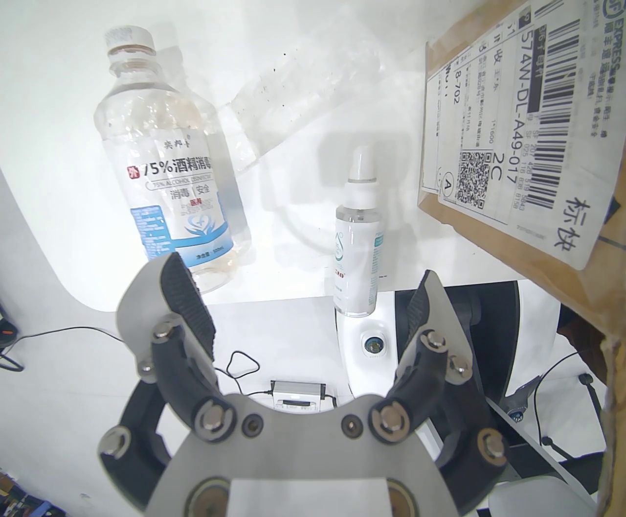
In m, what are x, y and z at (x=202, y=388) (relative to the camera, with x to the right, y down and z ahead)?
(-0.029, 0.037, 0.065)

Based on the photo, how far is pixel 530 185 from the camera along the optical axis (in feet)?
0.262

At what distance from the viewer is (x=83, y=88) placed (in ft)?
0.567

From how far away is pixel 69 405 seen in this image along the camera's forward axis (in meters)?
1.442

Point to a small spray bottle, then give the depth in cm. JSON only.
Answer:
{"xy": [358, 254], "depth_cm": 18.3}

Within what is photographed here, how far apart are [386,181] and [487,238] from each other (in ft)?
0.337

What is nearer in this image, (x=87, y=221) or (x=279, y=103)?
(x=279, y=103)

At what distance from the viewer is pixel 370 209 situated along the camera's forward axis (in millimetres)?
173

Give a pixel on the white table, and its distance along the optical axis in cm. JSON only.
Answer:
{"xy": [293, 146], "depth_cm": 18.6}

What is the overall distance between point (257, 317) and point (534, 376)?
3.214 feet

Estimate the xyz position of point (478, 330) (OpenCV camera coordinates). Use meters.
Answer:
(0.515, 0.208, 0.666)

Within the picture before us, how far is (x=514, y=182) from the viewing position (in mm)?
88

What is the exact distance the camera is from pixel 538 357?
0.609 meters

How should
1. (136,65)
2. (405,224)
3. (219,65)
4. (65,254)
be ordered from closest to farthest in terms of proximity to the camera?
(136,65), (219,65), (405,224), (65,254)

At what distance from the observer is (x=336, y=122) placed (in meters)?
0.176

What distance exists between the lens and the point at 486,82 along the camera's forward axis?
95 millimetres

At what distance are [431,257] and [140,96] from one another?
0.255 metres

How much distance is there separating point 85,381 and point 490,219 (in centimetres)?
202.4

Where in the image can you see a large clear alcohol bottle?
(171,172)

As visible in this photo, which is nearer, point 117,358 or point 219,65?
point 219,65
